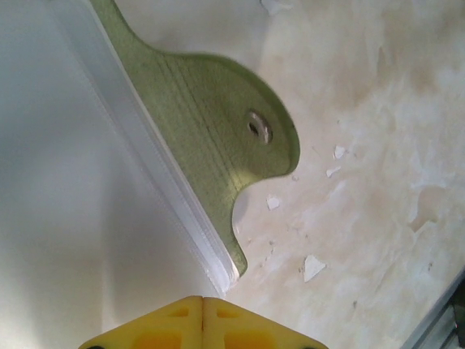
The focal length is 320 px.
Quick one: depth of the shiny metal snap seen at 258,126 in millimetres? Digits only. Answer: 112
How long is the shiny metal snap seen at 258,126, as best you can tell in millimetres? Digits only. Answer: 13
